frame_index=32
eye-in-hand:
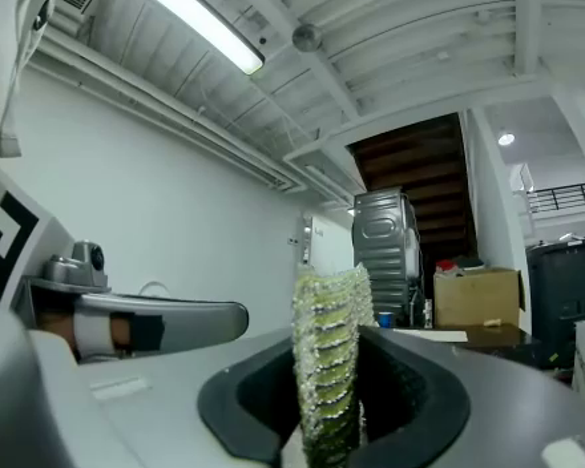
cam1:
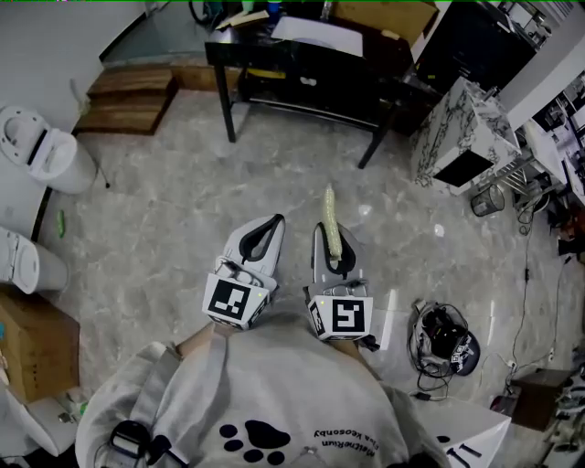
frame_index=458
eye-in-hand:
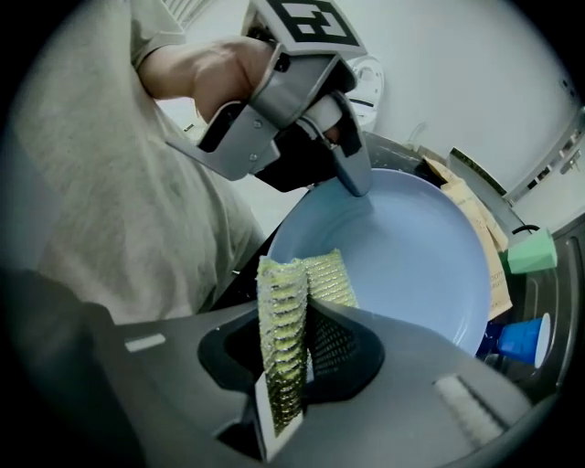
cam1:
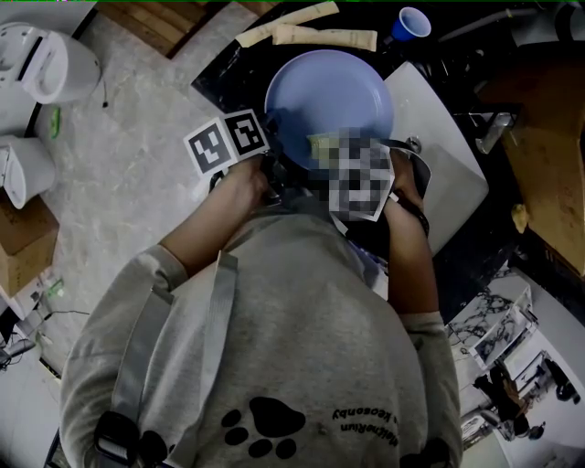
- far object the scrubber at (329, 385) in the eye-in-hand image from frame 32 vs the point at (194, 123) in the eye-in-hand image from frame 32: the point at (194, 123) in the eye-in-hand image from frame 32
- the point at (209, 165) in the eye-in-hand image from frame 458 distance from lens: 0.09 m
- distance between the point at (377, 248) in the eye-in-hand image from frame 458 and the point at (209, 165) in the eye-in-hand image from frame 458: 0.18 m
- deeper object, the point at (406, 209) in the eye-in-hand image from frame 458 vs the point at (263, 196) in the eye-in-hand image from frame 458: the point at (263, 196) in the eye-in-hand image from frame 458
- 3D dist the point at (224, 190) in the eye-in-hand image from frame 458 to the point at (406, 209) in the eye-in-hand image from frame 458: 0.29 m
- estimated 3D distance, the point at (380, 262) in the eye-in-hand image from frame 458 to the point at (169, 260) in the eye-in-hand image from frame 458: 0.24 m
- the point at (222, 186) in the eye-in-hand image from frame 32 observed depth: 2.51 m
